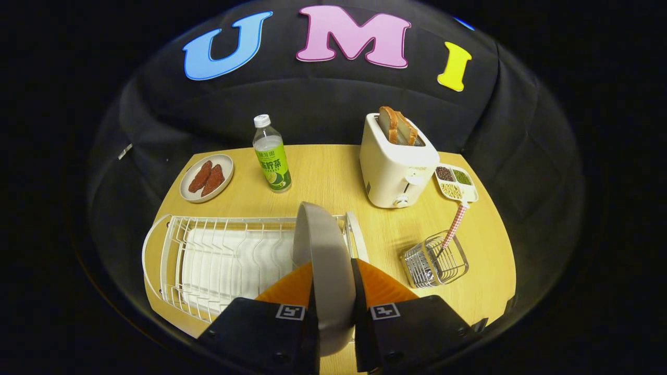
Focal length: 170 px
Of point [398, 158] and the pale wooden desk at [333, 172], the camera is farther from the pale wooden desk at [333, 172].
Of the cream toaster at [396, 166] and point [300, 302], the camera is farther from the cream toaster at [396, 166].
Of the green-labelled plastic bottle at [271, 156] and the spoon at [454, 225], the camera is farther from the green-labelled plastic bottle.
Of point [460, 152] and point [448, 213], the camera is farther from point [460, 152].
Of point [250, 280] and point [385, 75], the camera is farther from point [385, 75].
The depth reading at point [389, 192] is 32.7 centimetres.
